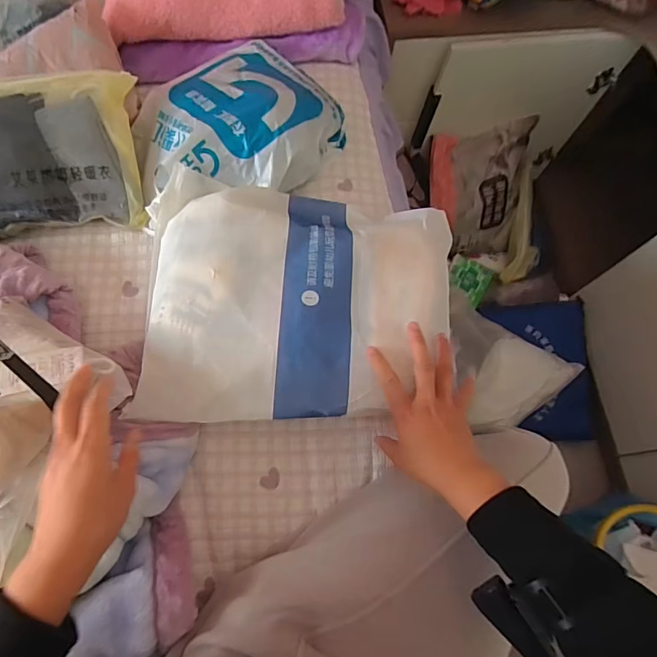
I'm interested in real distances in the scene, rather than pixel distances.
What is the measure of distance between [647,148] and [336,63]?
2.458 ft

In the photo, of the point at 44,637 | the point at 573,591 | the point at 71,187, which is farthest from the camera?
the point at 71,187

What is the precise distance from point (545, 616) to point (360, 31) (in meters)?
0.84

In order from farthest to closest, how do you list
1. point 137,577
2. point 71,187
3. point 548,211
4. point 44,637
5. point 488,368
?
point 548,211 > point 488,368 > point 71,187 > point 137,577 > point 44,637

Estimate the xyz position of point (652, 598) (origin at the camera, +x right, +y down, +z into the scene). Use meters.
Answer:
(0.234, 0.201, 0.357)

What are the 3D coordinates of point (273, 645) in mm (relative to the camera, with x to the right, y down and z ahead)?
(-52, 290, 383)

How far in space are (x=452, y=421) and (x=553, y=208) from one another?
1.17 metres

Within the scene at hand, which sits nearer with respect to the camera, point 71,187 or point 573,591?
point 573,591

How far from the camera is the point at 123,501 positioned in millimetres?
321

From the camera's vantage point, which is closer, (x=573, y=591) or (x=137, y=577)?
(x=573, y=591)

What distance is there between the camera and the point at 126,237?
0.61 m

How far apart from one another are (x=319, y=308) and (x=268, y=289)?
6.3cm

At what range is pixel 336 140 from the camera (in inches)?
27.36

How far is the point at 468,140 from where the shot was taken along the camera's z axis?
1.19m

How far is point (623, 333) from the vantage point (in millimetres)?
1163

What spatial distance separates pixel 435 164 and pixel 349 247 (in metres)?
0.75

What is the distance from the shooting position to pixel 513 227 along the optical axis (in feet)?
4.20

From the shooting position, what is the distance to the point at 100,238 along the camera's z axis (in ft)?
1.99

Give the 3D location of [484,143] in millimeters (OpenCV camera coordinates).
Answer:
(366, -450, 1191)

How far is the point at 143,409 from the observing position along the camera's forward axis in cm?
46.0

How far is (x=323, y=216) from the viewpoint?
61.5cm

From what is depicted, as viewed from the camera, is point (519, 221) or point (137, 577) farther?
point (519, 221)

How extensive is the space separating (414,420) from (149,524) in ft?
1.02
